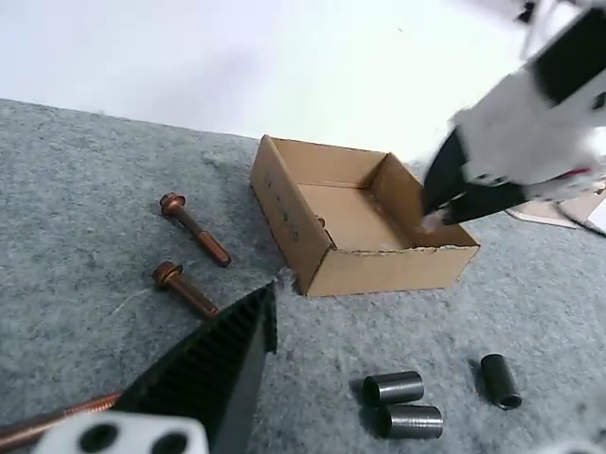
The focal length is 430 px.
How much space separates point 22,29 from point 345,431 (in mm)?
408

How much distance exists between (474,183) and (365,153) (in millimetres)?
225

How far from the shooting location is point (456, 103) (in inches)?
21.90

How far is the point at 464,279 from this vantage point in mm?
394

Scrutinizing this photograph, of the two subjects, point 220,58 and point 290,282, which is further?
point 220,58

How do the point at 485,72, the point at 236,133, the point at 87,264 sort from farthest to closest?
the point at 485,72 → the point at 236,133 → the point at 87,264

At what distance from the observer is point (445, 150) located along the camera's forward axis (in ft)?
0.759

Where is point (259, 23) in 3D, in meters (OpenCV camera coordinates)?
(-0.043, -0.201, 0.422)

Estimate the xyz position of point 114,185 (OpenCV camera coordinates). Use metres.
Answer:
(-0.151, -0.033, 0.341)

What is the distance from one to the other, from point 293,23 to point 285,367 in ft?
1.113

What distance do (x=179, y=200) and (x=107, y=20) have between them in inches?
7.45

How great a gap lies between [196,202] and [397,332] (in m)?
0.191

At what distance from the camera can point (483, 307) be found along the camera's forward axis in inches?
14.48

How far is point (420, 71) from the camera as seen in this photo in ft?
1.676

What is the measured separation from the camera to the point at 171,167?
1.272 ft

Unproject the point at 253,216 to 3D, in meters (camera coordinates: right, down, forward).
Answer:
(-0.043, -0.010, 0.369)

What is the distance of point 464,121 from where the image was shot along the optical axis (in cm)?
21.6

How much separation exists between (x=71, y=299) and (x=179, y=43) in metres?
0.275

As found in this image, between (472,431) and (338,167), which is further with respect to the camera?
(338,167)

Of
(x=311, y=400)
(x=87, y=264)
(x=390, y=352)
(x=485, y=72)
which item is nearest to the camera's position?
(x=311, y=400)

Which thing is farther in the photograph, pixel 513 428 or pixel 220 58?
pixel 220 58

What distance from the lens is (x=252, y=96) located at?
0.466 metres

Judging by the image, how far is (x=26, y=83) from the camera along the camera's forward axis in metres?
0.392
